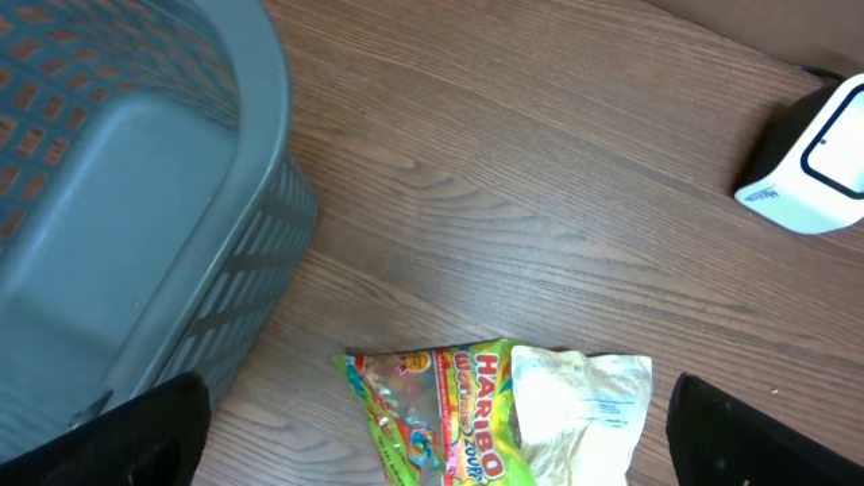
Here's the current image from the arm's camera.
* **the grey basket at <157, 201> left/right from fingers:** 27.8 centimetres to the left
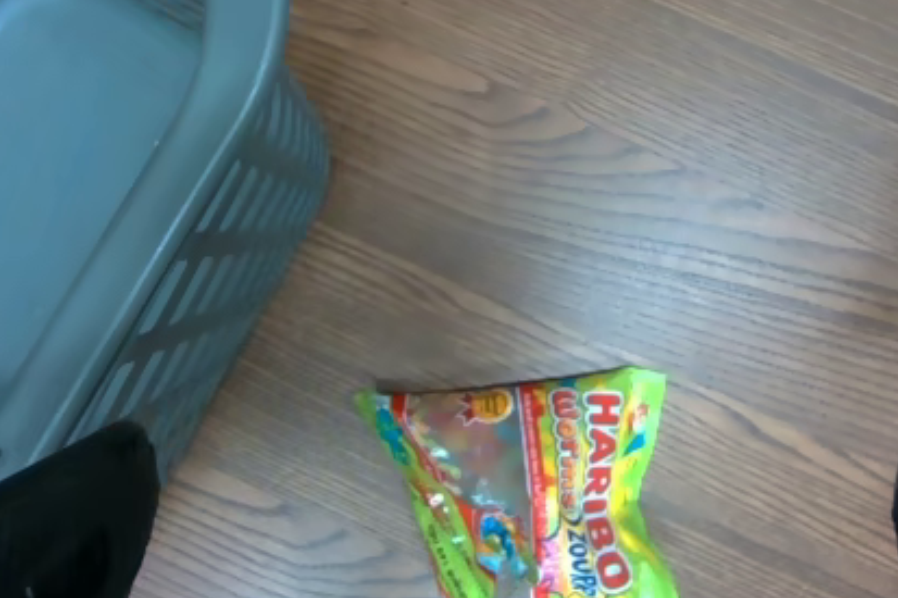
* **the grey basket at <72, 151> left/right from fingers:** 27.7 centimetres to the left
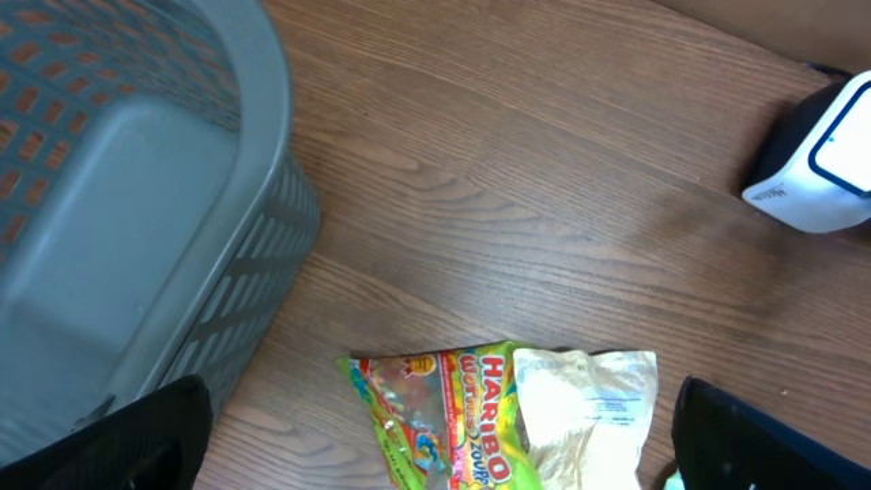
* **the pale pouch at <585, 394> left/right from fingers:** 12.8 centimetres to the right
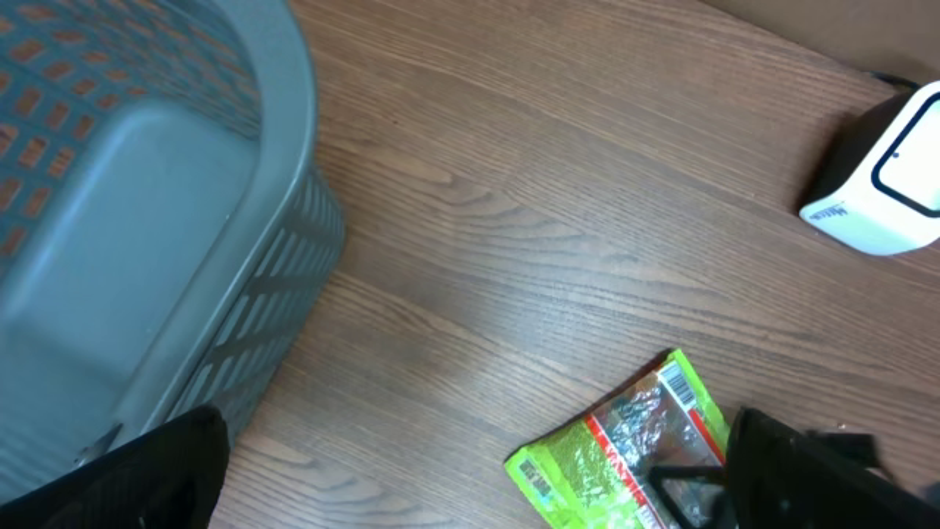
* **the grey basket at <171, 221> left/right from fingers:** 27.7 centimetres to the left
